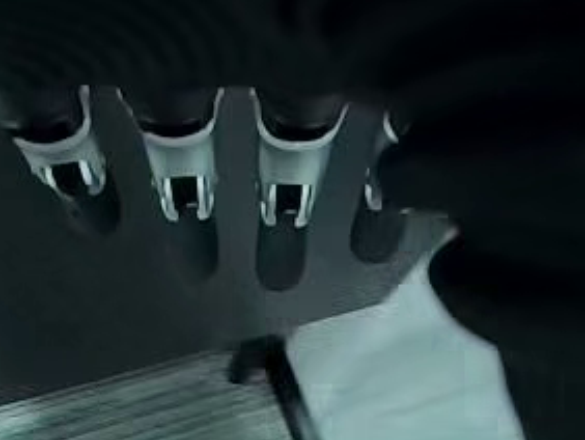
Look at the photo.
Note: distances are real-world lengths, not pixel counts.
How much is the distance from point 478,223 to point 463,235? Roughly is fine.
About 5 mm, straight-line.

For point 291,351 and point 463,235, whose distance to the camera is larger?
Point 291,351, I'd say.

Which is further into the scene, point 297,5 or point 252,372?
Point 252,372 sits farther back.

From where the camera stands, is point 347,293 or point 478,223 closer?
Should be point 478,223.

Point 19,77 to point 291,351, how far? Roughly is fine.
~599 mm

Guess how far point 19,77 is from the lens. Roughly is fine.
Looks like 80 mm.

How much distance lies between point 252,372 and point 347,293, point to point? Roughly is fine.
Roughly 316 mm.

